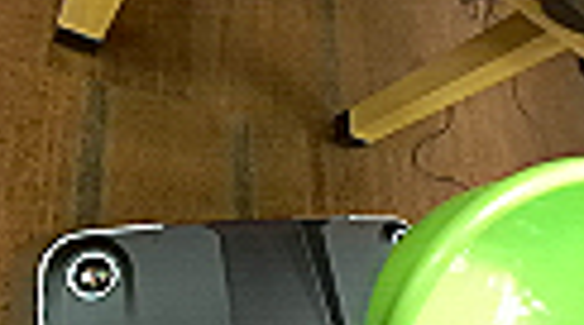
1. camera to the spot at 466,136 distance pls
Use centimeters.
157.6 cm
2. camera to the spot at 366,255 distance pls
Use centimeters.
74.4 cm
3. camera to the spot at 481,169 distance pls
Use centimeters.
156.9 cm
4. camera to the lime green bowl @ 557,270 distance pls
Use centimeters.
15.3 cm
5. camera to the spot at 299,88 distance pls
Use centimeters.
116.4 cm
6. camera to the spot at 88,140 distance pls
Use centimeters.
81.4 cm
